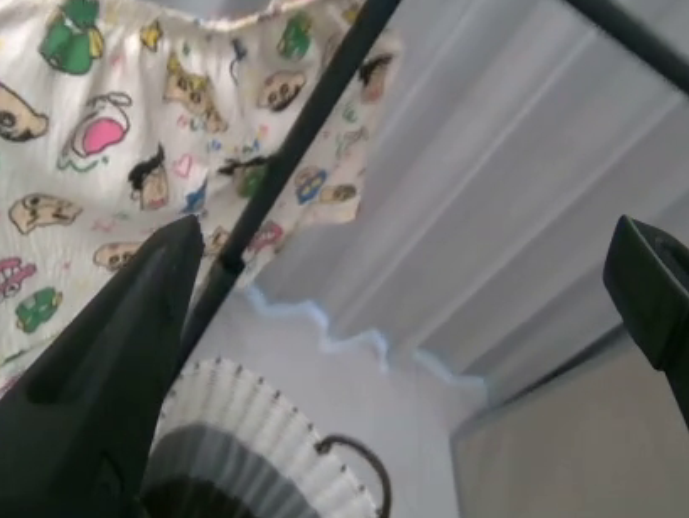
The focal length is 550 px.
Q1. Find the depth of the point at (169, 441).
A: 90.6cm B: 55.2cm
A1. A: 90.6cm

Q2. what is distance between the point at (7, 127) and the point at (378, 159)
A: 95.3cm B: 890.5cm C: 422.8cm D: 200.8cm
A2. A: 95.3cm

Q3. Need the closer of the point at (378, 159) and the point at (486, 459) to the camera.
A: the point at (378, 159) B: the point at (486, 459)
A3. A: the point at (378, 159)

Q4. nearer the camera? the point at (607, 508) or the point at (7, 127)
A: the point at (607, 508) B: the point at (7, 127)
A4. B: the point at (7, 127)

